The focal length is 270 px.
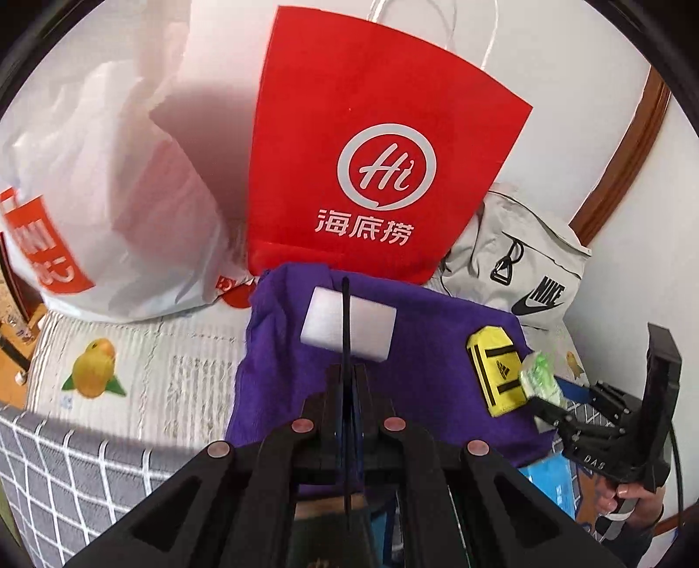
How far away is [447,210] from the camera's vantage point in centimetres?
24.1

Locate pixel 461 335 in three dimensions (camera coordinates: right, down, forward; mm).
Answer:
(149, 41, 318)

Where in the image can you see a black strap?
(346,306)

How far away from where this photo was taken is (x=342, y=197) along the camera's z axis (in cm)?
22.1

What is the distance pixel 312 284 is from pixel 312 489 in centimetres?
18.8

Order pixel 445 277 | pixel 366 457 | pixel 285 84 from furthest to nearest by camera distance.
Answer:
1. pixel 445 277
2. pixel 285 84
3. pixel 366 457

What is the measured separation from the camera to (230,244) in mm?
276

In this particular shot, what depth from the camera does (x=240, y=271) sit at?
283mm

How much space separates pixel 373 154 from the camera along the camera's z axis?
0.621 feet

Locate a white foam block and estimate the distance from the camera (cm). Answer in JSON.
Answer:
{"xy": [372, 332], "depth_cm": 23.9}

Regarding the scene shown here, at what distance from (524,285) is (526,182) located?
0.222 metres

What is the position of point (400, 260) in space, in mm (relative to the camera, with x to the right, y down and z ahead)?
(61, -48, 291)

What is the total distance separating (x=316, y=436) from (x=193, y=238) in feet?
0.633

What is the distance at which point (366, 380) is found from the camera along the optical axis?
0.343 feet

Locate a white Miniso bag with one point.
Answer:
(101, 210)

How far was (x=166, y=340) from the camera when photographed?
0.216 meters

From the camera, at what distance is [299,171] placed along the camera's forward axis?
0.198 m

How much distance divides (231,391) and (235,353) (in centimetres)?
3.7

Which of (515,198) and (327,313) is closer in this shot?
(327,313)

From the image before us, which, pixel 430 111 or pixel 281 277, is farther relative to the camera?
pixel 281 277
